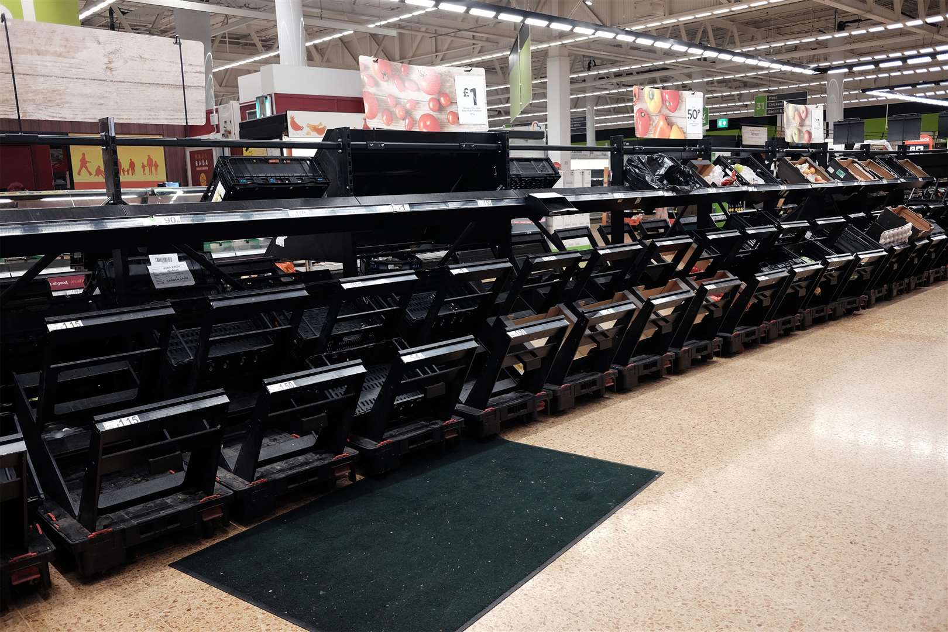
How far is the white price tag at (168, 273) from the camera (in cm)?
332.8
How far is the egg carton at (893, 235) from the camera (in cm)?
690.6
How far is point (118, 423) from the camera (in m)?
2.271
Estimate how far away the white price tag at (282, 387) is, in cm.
266.4
